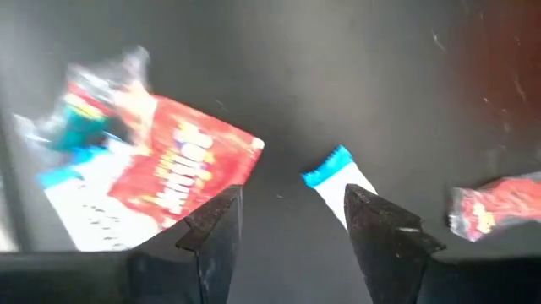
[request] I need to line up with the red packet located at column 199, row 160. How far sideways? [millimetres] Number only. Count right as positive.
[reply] -53
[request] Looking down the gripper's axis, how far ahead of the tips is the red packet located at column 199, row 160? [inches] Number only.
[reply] 2.3
